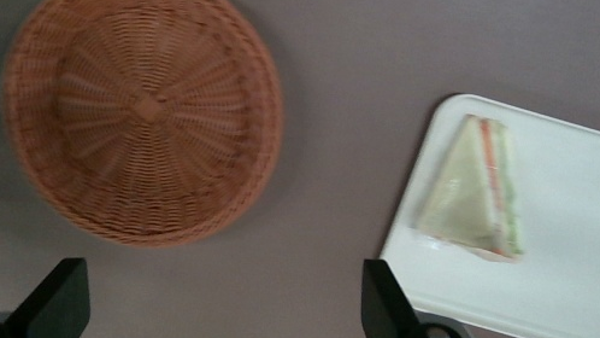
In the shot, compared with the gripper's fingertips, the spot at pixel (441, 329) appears lower.
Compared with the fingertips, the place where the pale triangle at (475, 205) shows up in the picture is higher.
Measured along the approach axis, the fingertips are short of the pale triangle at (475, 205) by 13.4 inches.
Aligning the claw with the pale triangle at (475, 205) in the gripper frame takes 9.8 inches right and 4.1 inches down.
